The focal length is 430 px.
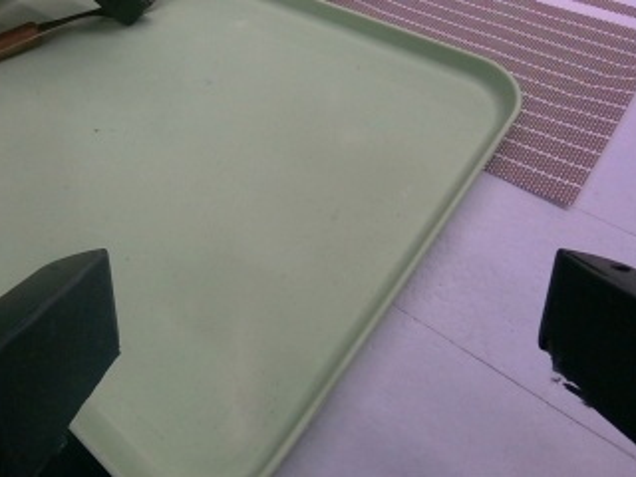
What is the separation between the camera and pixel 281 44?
0.278 metres

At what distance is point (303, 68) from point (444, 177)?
0.113 meters

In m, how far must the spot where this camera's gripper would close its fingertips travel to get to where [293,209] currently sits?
0.104

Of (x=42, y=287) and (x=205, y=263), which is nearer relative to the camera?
(x=42, y=287)

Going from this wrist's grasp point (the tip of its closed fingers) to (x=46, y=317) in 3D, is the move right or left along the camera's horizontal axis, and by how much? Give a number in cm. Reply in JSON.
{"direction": "left", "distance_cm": 4.3}

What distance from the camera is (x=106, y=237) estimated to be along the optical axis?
209 millimetres

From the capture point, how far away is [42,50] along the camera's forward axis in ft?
0.947

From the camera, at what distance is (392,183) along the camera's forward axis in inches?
8.62

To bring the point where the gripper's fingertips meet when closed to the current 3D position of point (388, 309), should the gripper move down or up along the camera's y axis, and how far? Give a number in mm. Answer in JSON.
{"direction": "down", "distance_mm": 24}

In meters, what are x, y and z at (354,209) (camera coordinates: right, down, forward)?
(0.017, -0.014, 0.212)

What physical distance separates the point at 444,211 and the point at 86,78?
239 millimetres

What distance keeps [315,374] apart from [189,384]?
51 millimetres

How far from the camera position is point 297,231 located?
20.7cm

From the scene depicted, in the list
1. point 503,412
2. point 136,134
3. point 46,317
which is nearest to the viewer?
point 46,317

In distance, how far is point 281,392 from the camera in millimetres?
169

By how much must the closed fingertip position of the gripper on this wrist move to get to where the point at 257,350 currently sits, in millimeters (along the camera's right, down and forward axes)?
(-26, 40, 65)

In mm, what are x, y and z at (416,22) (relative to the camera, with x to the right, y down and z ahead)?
(64, -142, 288)

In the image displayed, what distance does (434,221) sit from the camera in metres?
0.205

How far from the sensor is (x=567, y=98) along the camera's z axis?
9.80 inches

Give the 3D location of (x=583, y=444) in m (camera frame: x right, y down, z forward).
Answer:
(0.095, 0.074, 0.162)

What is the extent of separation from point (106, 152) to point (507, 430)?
237mm

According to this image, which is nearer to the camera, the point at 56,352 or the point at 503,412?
the point at 56,352

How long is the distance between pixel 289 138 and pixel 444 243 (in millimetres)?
99

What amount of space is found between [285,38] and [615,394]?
267mm

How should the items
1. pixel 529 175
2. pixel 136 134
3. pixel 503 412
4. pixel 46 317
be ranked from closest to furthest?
1. pixel 46 317
2. pixel 503 412
3. pixel 529 175
4. pixel 136 134

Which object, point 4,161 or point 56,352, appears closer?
point 56,352

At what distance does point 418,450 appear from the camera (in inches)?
6.35
